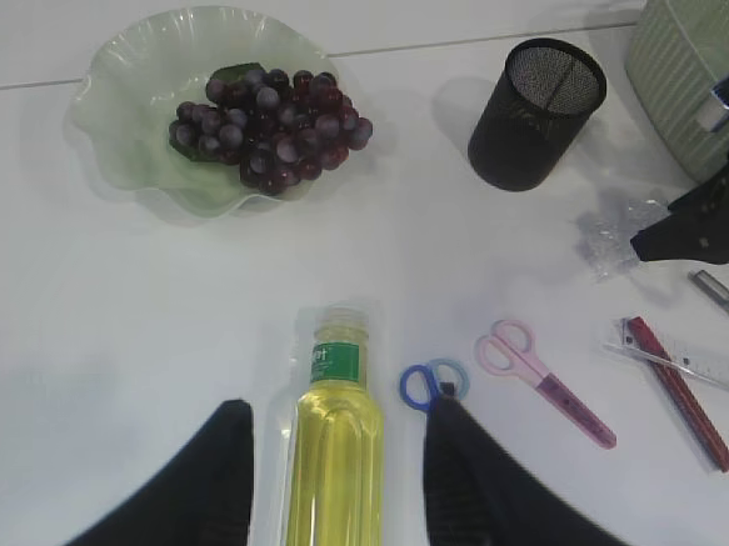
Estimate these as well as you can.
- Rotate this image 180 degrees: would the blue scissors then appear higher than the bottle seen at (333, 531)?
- No
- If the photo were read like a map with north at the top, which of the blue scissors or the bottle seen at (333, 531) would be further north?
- The blue scissors
